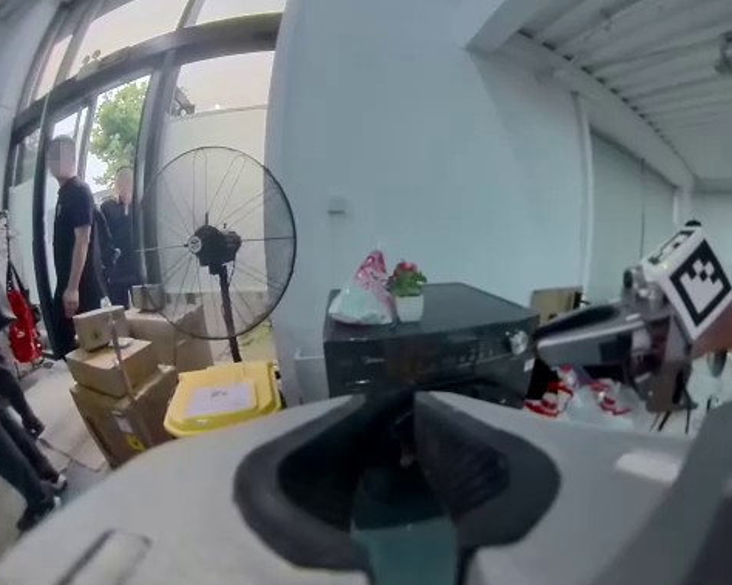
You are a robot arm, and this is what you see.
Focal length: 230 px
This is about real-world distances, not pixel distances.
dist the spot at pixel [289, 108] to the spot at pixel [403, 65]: 68.7cm
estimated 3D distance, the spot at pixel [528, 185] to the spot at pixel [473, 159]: 45.7cm
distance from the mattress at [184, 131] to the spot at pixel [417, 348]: not in frame
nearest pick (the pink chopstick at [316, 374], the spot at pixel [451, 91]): can't see any pink chopstick
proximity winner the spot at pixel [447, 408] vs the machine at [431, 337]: the spot at pixel [447, 408]
